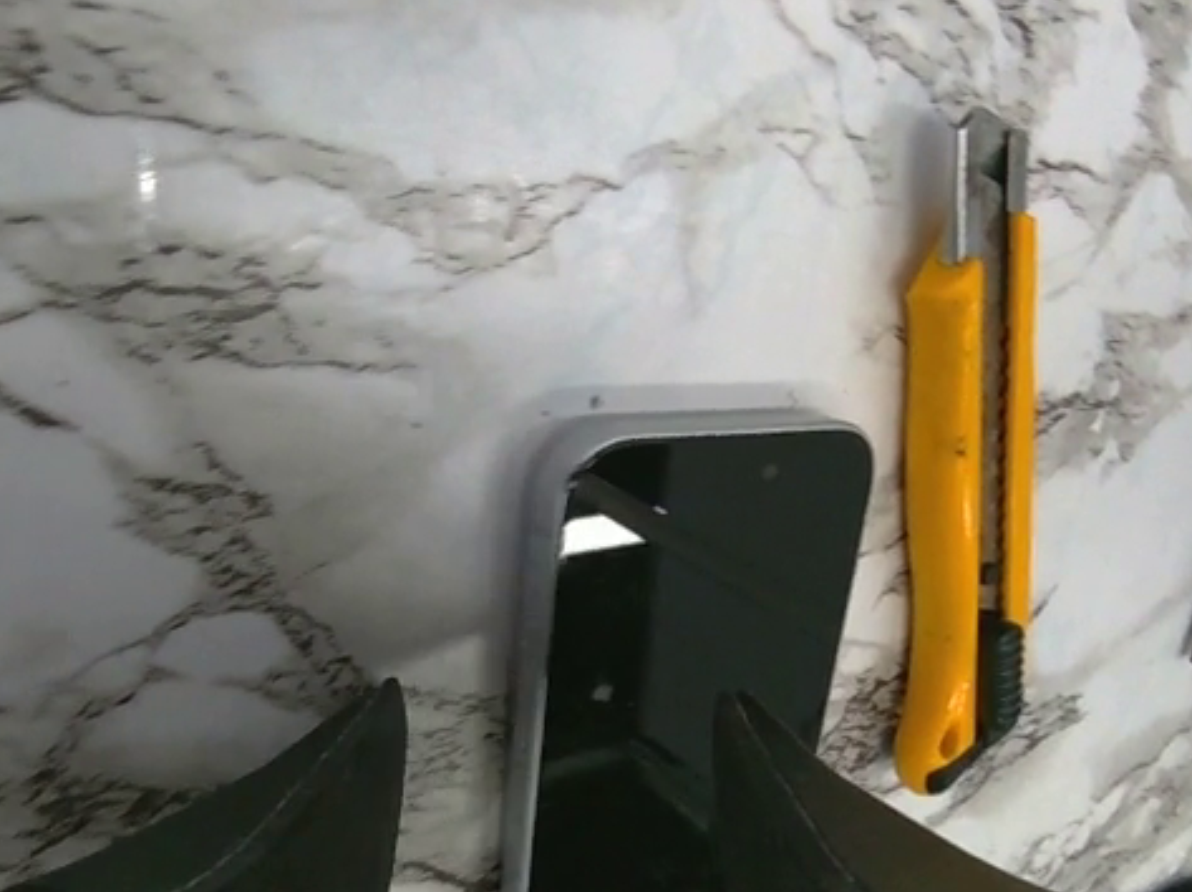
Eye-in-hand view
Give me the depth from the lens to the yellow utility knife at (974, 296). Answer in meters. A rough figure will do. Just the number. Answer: 0.18
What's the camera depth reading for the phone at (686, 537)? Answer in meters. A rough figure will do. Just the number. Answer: 0.16
